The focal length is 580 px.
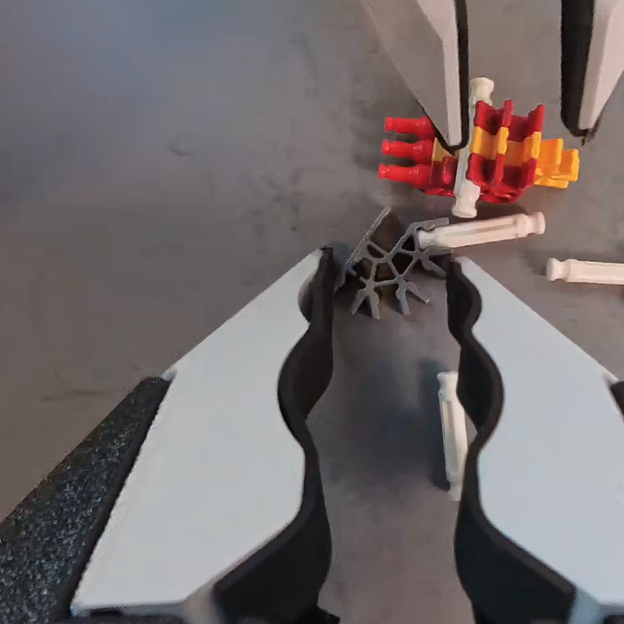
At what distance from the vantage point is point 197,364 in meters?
0.10

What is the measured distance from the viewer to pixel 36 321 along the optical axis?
0.547ft

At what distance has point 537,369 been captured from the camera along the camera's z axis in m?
0.09

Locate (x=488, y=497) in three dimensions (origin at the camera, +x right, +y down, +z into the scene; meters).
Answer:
(0.023, 0.024, 0.071)

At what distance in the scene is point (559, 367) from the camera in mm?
92

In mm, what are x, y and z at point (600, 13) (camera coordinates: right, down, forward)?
(46, -47, 85)

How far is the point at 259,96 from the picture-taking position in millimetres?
160

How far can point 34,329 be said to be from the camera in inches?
6.57

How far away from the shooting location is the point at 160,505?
7.7 cm

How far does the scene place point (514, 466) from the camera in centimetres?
7.6

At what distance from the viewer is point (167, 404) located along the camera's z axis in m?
0.09

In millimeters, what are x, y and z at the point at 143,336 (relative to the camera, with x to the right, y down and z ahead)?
(-43, 7, 163)
